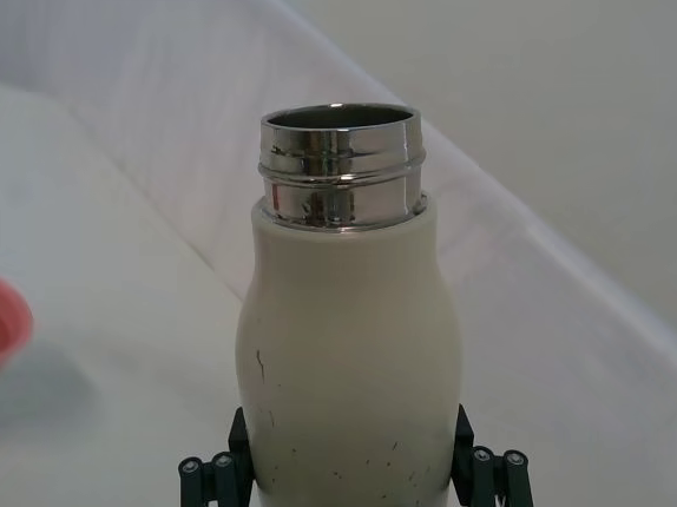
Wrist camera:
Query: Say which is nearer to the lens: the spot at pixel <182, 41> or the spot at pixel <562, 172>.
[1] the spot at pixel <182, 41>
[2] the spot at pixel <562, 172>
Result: [2] the spot at pixel <562, 172>
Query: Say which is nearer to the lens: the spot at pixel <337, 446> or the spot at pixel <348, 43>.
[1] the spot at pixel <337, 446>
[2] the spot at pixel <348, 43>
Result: [1] the spot at pixel <337, 446>
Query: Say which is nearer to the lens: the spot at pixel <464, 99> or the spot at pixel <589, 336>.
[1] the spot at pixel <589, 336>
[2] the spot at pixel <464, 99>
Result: [1] the spot at pixel <589, 336>
